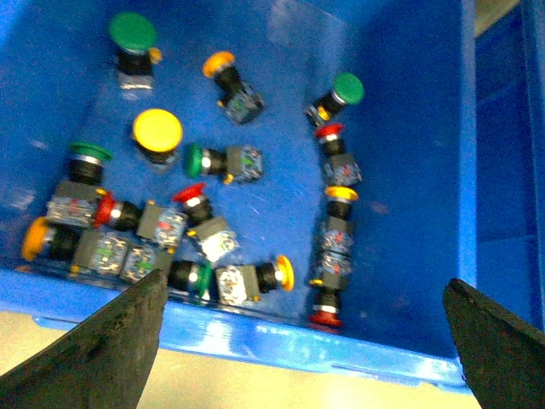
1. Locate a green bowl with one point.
I'd need a view that shows the green bowl, and this one doesn't.
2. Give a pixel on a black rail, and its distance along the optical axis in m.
I don't see the black rail anywhere in the frame.
3. What is the distance between the camera and point (146, 357)?
0.089 m
